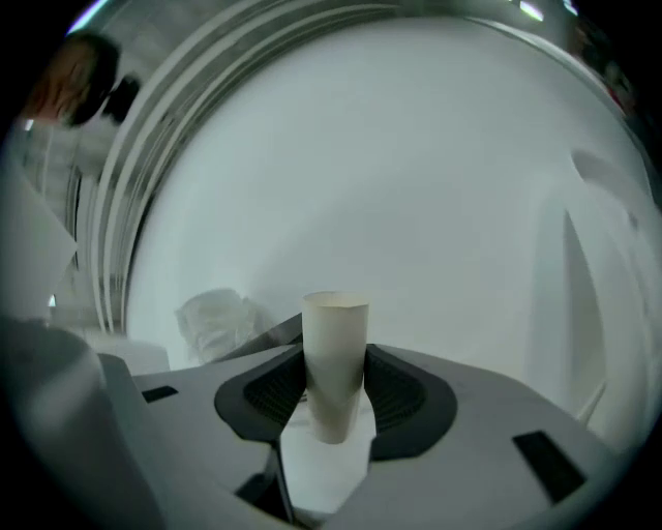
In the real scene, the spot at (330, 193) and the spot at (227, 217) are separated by 23 centimeters, point to point.
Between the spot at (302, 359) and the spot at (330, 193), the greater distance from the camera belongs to the spot at (330, 193).
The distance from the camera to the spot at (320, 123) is 24 centimeters.
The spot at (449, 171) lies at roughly 17 centimeters from the camera.
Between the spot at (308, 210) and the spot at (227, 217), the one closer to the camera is the spot at (308, 210).
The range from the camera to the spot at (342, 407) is 9 centimeters.
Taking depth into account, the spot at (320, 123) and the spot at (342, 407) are 41 centimeters apart.
